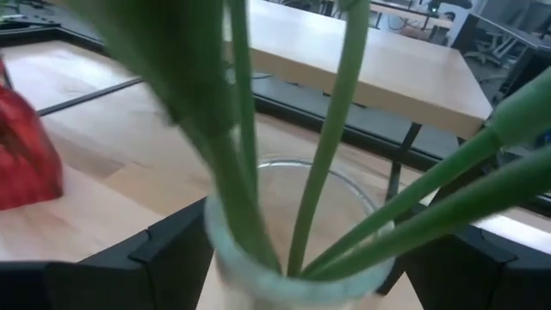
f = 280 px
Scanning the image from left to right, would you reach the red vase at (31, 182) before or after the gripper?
before
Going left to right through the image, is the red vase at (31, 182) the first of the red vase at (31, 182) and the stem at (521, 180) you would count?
yes
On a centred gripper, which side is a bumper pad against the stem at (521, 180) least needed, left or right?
left
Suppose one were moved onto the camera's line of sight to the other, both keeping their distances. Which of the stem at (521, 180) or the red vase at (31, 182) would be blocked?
the red vase
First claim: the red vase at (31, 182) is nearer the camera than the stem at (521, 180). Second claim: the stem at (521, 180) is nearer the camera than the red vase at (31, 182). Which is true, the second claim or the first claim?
the second claim
